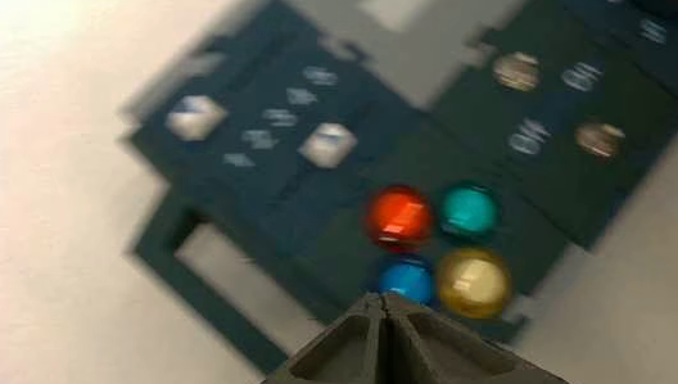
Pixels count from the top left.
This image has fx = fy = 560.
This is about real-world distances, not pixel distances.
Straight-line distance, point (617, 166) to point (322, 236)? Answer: 0.155 m
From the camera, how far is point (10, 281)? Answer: 0.337 m
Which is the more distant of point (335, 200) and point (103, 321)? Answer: point (103, 321)
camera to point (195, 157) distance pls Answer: 0.271 m
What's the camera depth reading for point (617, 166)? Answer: 0.283 m
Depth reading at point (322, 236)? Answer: 0.265 m
